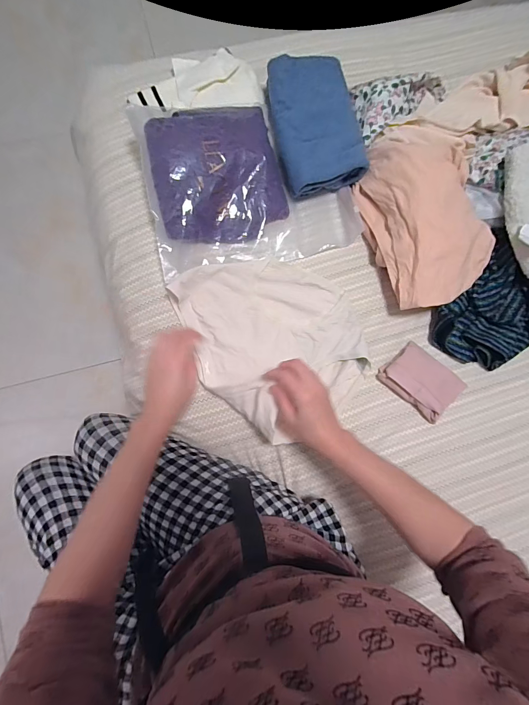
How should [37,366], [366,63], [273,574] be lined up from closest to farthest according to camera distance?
[273,574] < [366,63] < [37,366]

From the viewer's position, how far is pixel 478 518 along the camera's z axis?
573 mm

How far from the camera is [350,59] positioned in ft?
2.214

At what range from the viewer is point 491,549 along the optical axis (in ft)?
1.187

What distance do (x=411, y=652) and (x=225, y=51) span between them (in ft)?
2.912

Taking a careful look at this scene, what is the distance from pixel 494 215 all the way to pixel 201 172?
1.736ft

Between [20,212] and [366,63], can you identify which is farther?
[20,212]

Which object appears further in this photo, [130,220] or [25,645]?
[130,220]

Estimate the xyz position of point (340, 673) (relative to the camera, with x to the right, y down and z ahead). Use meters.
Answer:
(0.050, 0.214, 0.220)

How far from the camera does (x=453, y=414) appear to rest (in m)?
0.599

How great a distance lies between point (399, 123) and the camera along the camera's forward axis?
24.07 inches

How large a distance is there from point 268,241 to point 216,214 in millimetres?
103

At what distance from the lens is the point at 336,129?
588mm

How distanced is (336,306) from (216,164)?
318 millimetres

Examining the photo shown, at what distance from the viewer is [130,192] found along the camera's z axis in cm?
61.1

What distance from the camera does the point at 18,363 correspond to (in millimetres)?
991

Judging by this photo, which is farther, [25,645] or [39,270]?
[39,270]

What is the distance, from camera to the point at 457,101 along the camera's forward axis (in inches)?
24.82

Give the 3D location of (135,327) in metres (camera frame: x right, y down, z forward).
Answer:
(-0.234, -0.045, 0.603)

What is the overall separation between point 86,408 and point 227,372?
638mm

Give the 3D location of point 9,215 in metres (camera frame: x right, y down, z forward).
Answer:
(-0.803, -0.431, 1.039)

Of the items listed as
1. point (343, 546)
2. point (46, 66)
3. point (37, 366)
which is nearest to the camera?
point (343, 546)

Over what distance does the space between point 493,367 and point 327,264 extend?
1.172ft
